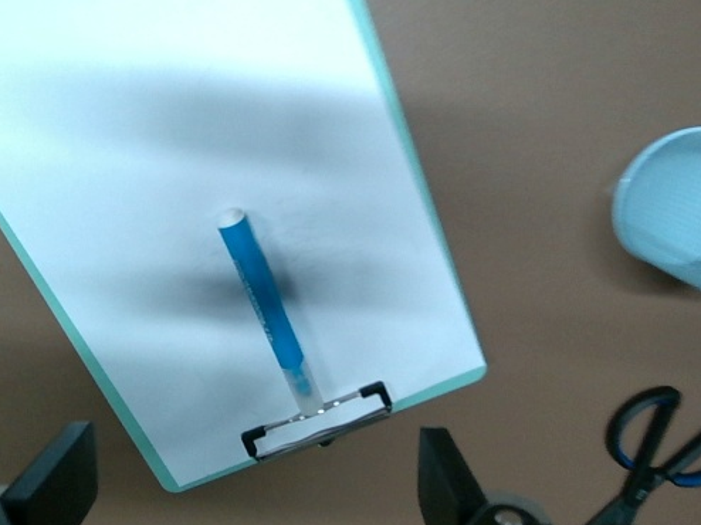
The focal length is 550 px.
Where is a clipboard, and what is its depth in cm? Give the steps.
Location: (173, 67)
Edge pixels: (21, 258), (399, 106)
Apparent size = √((399 − 21)² + (258 − 106)²) = 407 px
Real size ≈ 22.2 cm
Depth = focal length × real size / apparent size = 550 × 22.2 / 407 = 30.0 cm
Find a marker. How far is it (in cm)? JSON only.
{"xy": [256, 274], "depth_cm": 30.2}
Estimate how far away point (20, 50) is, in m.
0.270
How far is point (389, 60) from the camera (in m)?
0.282
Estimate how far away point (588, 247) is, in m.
0.321
